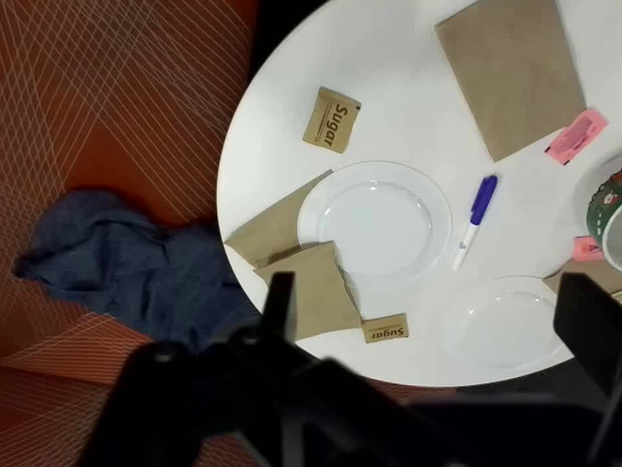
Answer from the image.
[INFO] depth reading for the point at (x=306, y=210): 59 cm
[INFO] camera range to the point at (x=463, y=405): 9 cm
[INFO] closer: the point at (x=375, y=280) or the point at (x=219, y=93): the point at (x=375, y=280)
